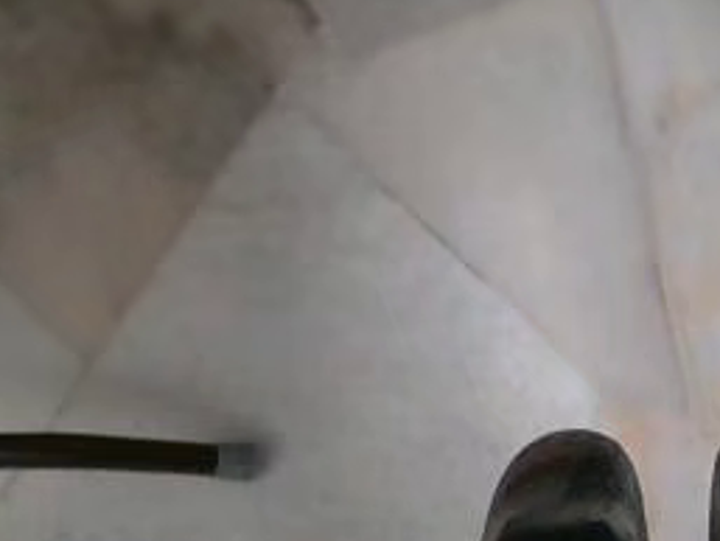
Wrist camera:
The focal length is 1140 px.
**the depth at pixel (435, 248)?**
77.9 centimetres.

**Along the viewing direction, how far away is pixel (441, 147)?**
81.0 centimetres.

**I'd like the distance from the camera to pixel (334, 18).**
87.6 centimetres.

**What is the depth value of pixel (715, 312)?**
71.2 centimetres.

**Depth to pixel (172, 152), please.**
87.1 centimetres.

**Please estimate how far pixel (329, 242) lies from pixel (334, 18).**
18.3 centimetres.

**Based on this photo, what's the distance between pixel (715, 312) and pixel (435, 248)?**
19.5 centimetres.

